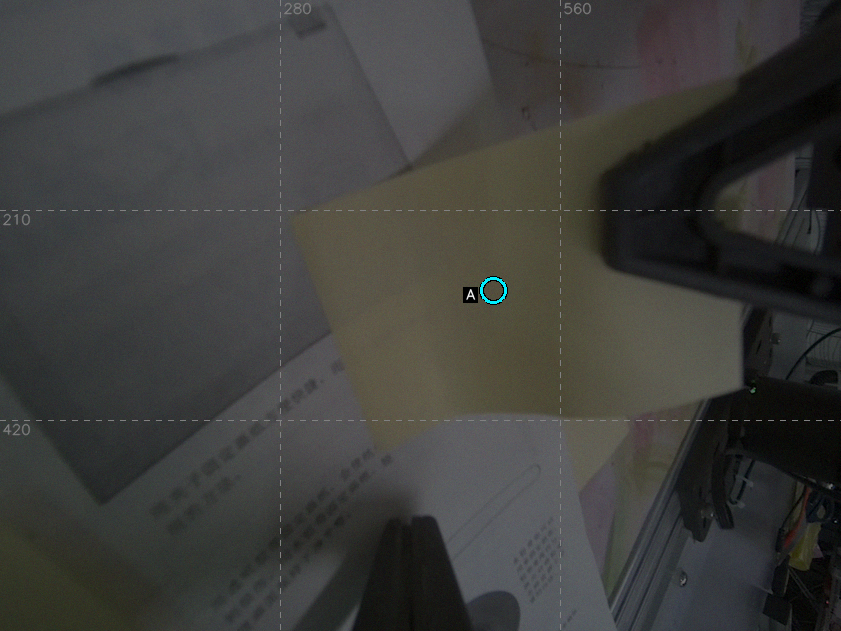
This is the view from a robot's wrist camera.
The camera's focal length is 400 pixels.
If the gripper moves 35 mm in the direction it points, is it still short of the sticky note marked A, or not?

no

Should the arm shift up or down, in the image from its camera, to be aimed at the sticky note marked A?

Camera frame says up.

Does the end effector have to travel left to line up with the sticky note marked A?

no

